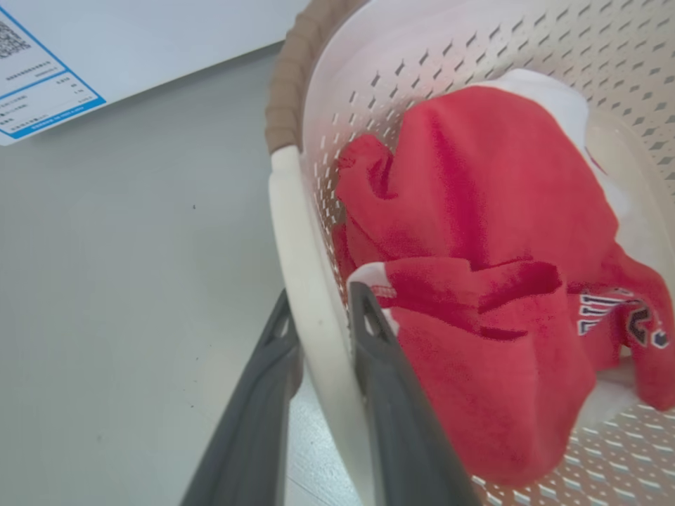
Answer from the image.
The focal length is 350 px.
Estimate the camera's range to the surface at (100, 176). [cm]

22.1 centimetres.

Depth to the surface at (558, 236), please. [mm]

144 millimetres.

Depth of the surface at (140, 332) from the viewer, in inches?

8.7 inches.

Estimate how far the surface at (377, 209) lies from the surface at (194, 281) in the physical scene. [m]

0.141 metres.

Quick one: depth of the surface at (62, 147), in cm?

21.9 centimetres.

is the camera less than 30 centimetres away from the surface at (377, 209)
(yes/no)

Yes.

